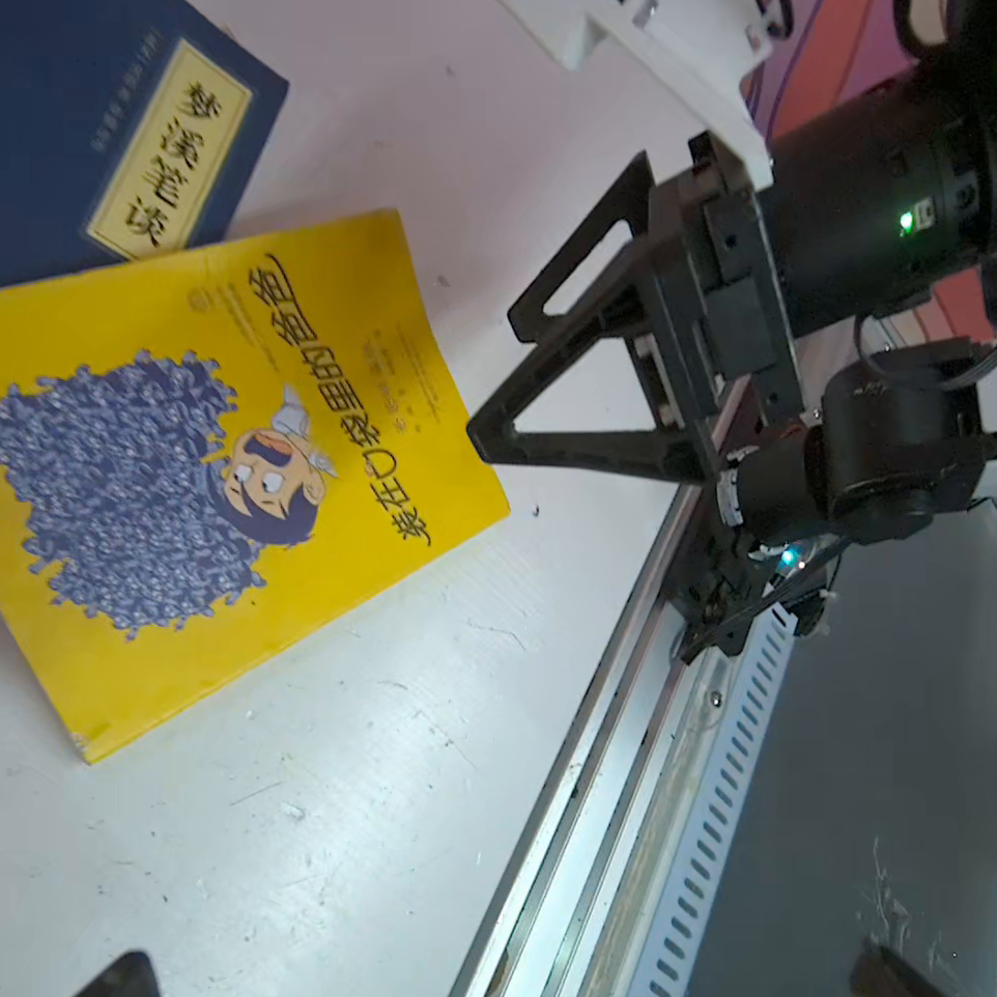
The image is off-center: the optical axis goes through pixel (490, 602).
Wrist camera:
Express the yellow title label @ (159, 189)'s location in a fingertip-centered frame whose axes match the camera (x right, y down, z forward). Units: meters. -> (-0.135, -0.204, 0.182)
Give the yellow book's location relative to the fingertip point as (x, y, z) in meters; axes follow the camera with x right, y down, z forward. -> (-0.116, -0.111, 0.164)
